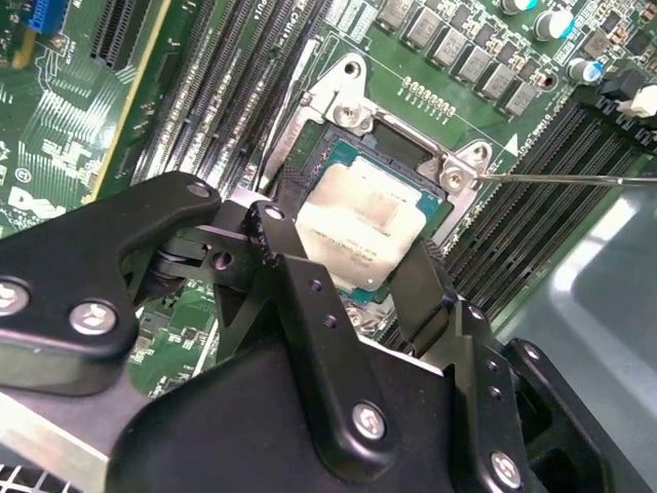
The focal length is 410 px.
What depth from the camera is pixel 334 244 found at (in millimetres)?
153

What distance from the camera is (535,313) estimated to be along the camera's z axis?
17.9cm

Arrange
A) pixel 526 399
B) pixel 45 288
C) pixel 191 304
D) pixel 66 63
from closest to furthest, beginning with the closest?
pixel 45 288, pixel 526 399, pixel 66 63, pixel 191 304

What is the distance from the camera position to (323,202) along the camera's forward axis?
14.6cm

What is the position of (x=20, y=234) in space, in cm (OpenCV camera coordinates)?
(-5.2, -0.1, 6.8)

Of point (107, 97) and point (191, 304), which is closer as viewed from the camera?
point (107, 97)

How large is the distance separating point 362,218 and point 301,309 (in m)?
0.074

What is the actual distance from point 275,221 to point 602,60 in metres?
0.127

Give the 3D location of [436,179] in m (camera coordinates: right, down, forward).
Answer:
(0.041, -0.024, 0.153)

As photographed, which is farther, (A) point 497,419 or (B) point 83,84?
(B) point 83,84

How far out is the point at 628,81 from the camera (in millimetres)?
128

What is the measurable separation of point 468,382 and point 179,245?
74 millimetres

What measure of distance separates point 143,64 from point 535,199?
0.473 ft

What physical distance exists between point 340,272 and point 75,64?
0.115 meters

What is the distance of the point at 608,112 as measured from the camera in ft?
0.443

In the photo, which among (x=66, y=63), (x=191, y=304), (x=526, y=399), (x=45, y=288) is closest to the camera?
(x=45, y=288)

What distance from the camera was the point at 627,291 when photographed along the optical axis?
5.92 inches

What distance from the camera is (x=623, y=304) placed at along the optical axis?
149mm

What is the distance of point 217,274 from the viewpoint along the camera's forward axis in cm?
10.6

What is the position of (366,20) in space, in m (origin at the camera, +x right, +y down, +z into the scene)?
(0.013, -0.072, 0.130)

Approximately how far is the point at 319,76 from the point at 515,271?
11.5cm

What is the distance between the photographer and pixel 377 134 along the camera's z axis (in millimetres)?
144

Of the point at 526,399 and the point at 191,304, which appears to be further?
the point at 191,304
